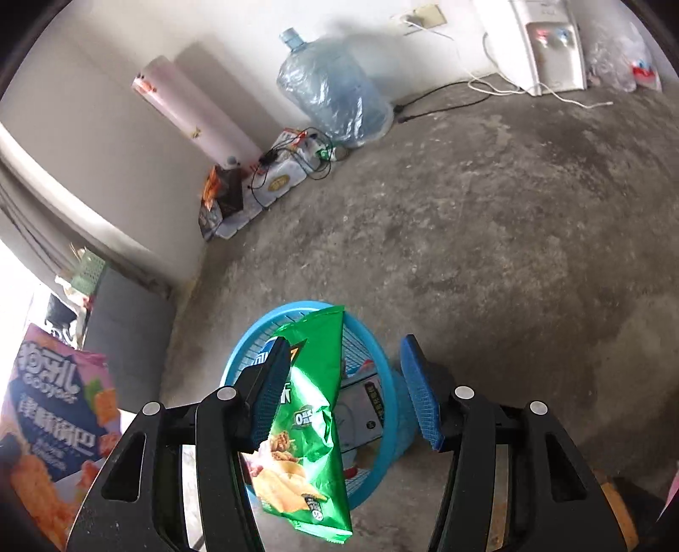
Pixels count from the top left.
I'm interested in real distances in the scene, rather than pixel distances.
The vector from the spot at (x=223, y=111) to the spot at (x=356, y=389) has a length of 116.6 cm.
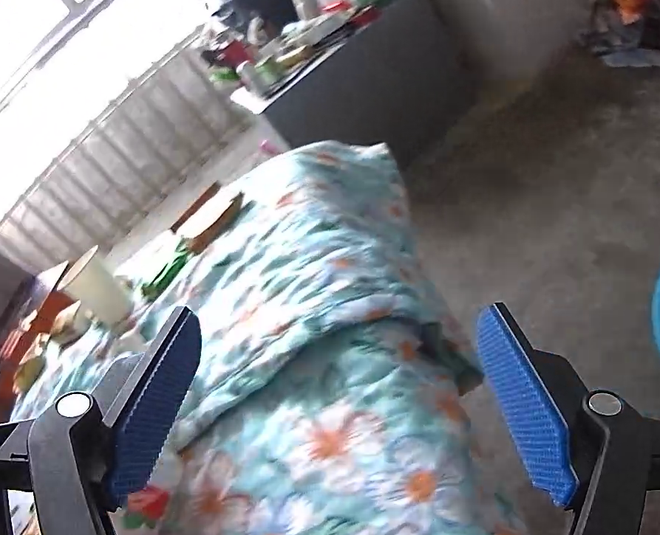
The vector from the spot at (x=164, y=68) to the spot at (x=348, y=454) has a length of 235.6 cm.
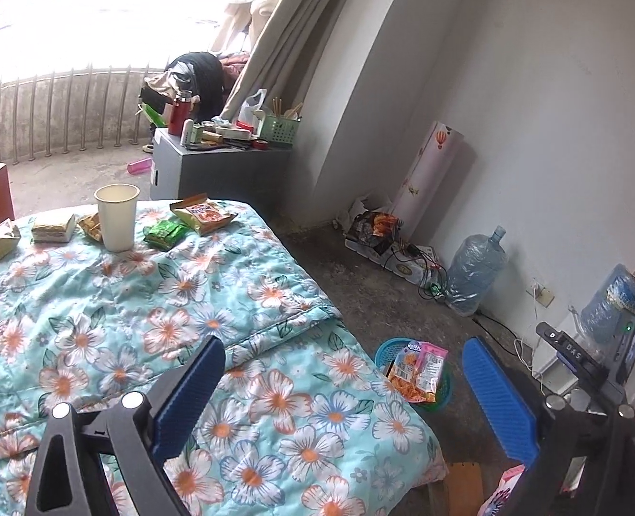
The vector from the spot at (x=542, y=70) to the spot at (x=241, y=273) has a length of 175.4 cm.
